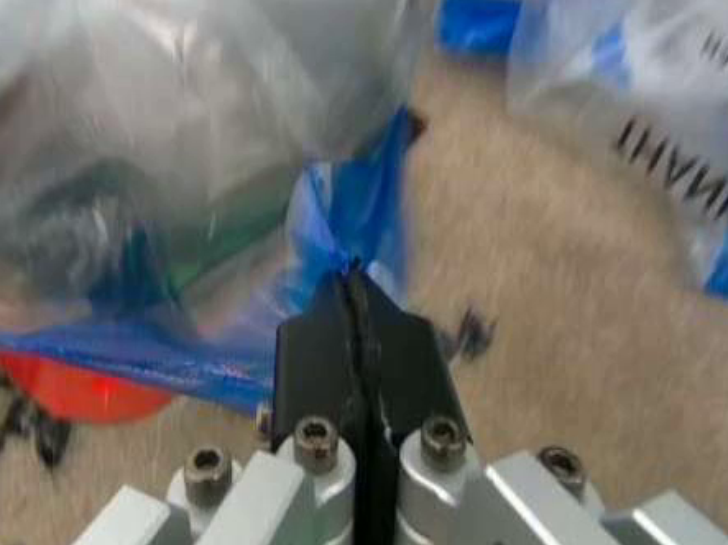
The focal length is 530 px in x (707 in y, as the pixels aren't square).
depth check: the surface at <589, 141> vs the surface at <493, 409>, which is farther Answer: The surface at <589, 141>.
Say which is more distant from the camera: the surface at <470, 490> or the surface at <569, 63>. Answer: The surface at <569, 63>.
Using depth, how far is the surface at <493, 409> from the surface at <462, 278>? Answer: 102mm.
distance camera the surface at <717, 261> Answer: 520mm.
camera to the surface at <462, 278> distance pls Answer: 527mm.
